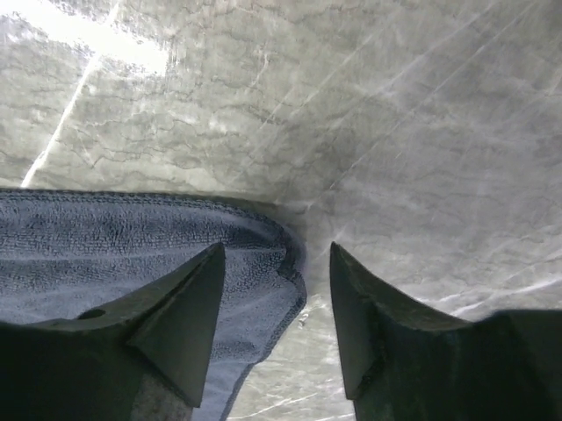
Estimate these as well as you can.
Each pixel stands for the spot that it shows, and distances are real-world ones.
Input: What is the direct line distance between pixel (533, 90) and pixel (235, 340)?
Output: 19.5 cm.
Input: From the camera's point of view, which is nearer: pixel (27, 338) or pixel (388, 219)?
Output: Pixel (27, 338).
Input: Need depth of pixel (159, 202) from the camera.
Output: 15.1 cm.
